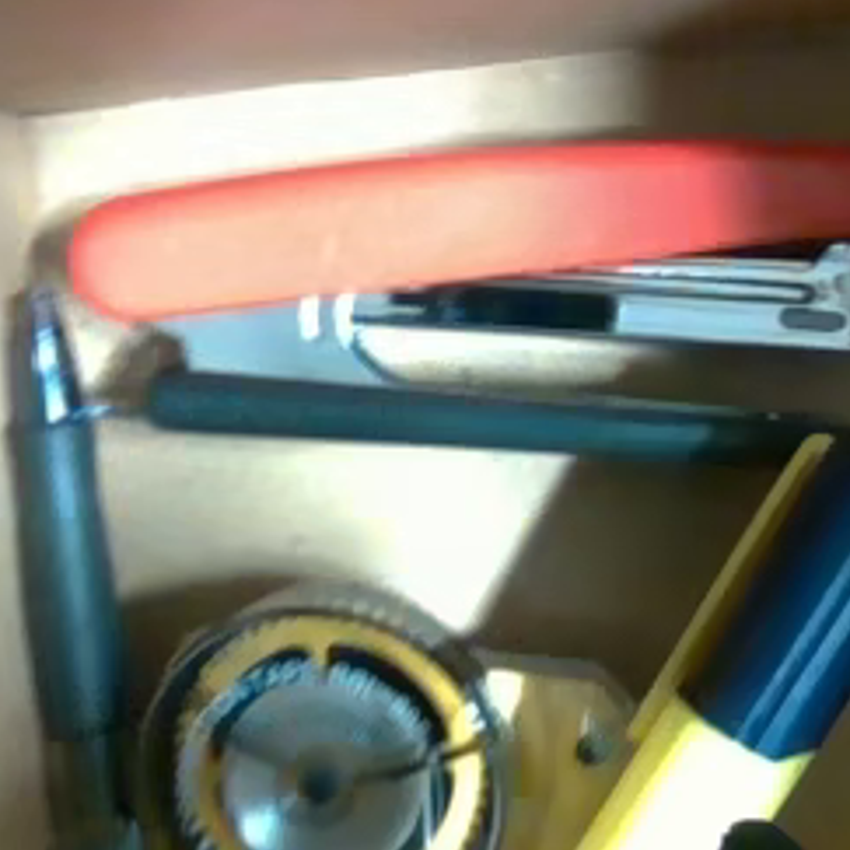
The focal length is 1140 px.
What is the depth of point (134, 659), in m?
0.16
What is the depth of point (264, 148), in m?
0.15
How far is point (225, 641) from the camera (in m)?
0.15
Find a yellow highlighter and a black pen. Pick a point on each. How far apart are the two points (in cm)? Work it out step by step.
Yellow highlighter: pixel (848, 533), depth ≈ 12.2 cm
Black pen: pixel (71, 610), depth ≈ 15.3 cm
Difference in the image plane ≈ 9.4 cm
Depth difference = 15.3 − 12.2 = 3.1 cm
Total distance = √(difference in the image plane² + depth difference²) = √(9.4² + 3.1²) = 9.9 cm
